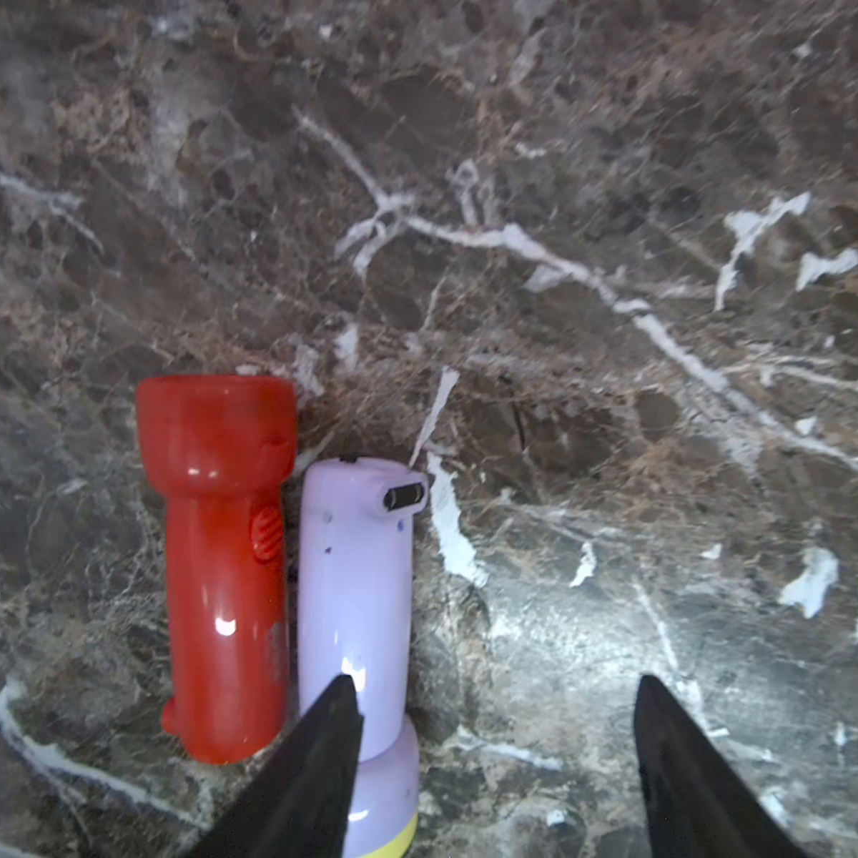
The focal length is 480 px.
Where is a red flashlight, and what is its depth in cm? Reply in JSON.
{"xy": [217, 424], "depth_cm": 14.2}
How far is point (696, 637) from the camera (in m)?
0.175
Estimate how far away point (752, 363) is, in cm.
16.6
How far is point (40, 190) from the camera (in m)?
0.180
